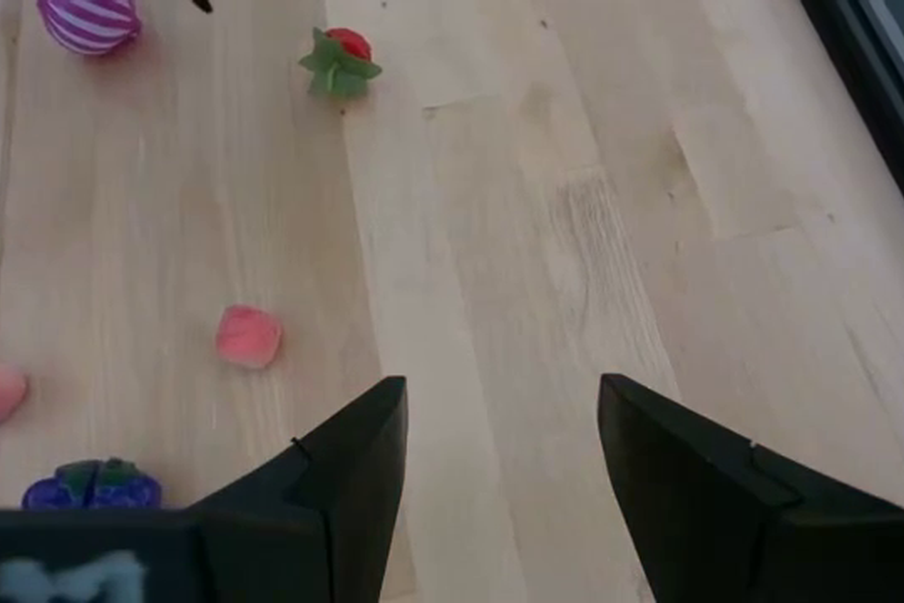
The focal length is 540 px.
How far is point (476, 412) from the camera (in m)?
0.259
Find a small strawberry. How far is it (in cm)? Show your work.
Location: (340, 64)
Opposite edges: (300, 62), (372, 62)
Size in pixels = 372 - 300 = 72 px
True size ≈ 3.9 cm
Distance from the camera = focal length · true size / size in pixels = 540 · 3.9 / 72 = 29.2 cm
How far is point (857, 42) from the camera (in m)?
0.317
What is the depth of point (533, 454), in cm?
25.3
